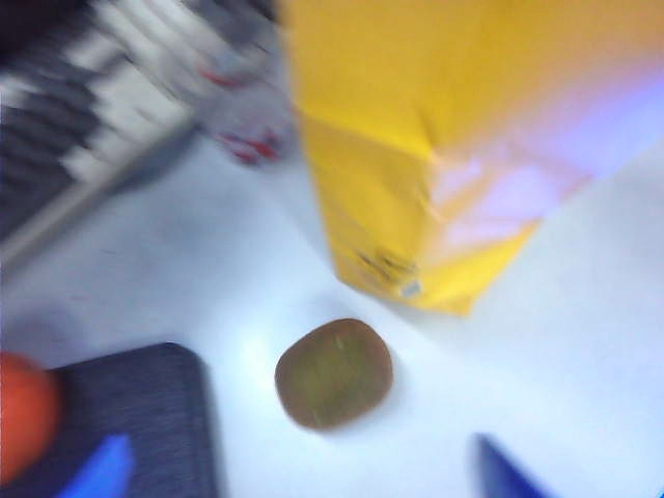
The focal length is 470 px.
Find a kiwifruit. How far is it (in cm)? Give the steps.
Location: (334, 375)
Endpoints: (282, 404), (386, 346)
Size in the image = √((386 - 282)² + (404 - 346)²) = 119 px
Physical size ≈ 7.3 cm
Distance = focal length · physical size / size in the image = 470 · 7.3 / 119 = 28.8 cm
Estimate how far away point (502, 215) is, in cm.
17.2
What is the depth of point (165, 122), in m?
0.382
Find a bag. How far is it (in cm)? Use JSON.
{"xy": [446, 136], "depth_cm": 13.1}
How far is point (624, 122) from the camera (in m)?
0.119
